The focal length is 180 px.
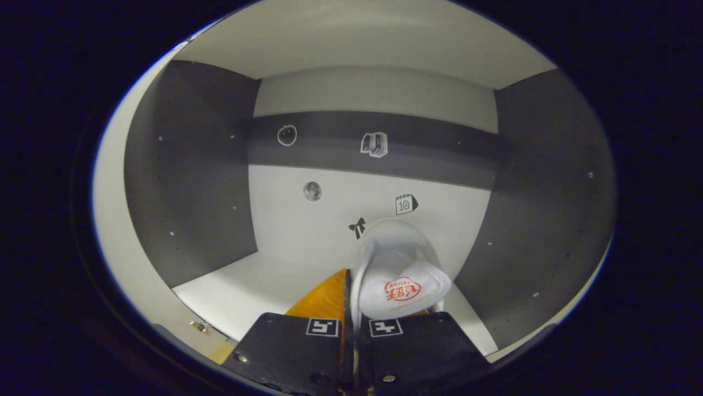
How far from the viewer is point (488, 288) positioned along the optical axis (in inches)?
7.64

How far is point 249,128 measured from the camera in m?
0.294

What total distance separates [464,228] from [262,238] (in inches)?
17.63

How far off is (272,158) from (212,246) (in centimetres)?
23.2

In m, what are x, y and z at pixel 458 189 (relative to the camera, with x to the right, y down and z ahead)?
(0.185, -0.025, 0.271)

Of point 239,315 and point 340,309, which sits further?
point 239,315

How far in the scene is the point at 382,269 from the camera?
127 mm

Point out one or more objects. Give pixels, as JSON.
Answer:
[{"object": "shoe cabinet", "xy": [186, 181]}]

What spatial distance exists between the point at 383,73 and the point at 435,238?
1.178ft

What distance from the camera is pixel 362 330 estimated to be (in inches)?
2.41

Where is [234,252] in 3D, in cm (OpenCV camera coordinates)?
(-26.0, 12.4, 31.0)

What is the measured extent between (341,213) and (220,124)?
0.983 feet

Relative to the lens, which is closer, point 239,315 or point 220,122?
point 239,315

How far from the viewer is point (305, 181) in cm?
31.8

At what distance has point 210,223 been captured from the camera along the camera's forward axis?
23.8cm

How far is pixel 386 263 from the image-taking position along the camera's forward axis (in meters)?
0.134

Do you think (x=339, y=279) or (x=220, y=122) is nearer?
(x=339, y=279)

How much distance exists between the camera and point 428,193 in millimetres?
283
